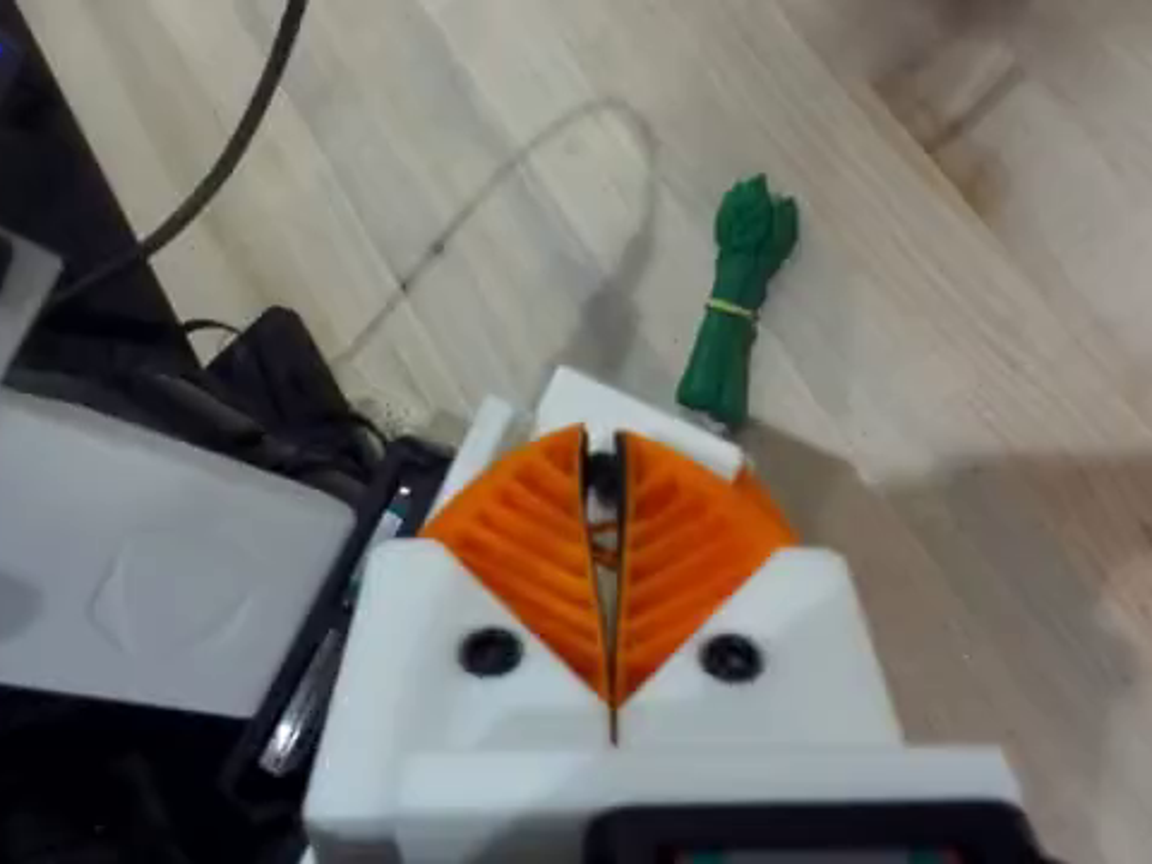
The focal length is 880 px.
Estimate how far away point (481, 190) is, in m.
0.433
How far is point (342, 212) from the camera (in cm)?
46.3
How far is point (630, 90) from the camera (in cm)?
40.7
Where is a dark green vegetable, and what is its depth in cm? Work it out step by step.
Position in the image: (735, 296)
Opposite edges: (704, 414), (768, 185)
Apparent span = sqrt((768 - 704)**2 + (414 - 185)**2) = 238 px
True span ~ 9.6 cm
Distance = focal length * true span / apparent span = 880 * 9.6 / 238 = 35.5 cm
